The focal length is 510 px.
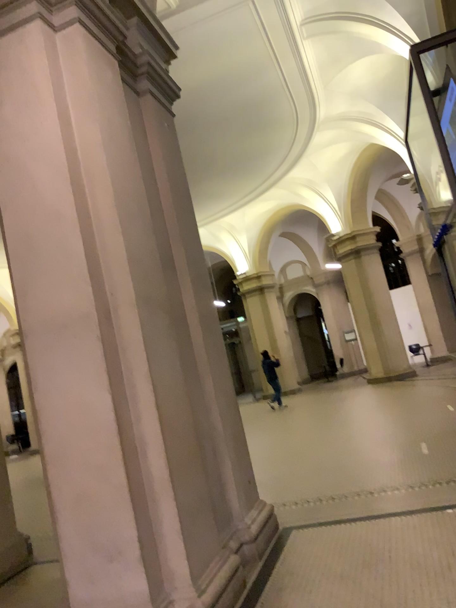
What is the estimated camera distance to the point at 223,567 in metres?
3.14

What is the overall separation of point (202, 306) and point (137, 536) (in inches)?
75.1

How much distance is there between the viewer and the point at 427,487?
4.69 meters

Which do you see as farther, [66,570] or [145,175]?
[145,175]

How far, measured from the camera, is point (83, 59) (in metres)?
3.38

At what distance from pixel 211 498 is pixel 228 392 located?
105 centimetres

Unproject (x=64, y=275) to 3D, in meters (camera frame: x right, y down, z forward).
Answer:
(-1.00, -0.14, 3.12)

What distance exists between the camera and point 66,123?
3.25 m

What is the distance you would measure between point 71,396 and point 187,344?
1101 millimetres

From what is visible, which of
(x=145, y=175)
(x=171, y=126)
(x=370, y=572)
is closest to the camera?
(x=370, y=572)

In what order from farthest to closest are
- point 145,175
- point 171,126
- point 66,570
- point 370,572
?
point 171,126, point 145,175, point 370,572, point 66,570

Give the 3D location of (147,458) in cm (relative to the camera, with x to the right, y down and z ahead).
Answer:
(-47, 95, 300)

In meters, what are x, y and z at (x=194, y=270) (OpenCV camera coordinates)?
(-0.28, -0.23, 4.38)

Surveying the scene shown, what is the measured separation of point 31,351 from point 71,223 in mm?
837

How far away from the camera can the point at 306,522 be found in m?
4.39

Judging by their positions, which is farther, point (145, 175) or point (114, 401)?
point (145, 175)

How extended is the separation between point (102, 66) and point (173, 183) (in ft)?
3.76

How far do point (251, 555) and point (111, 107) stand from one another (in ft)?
10.8

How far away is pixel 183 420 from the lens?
11.0 ft

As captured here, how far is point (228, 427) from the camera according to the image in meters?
4.27

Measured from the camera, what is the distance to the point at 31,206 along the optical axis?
10.6 feet

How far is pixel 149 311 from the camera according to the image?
129 inches
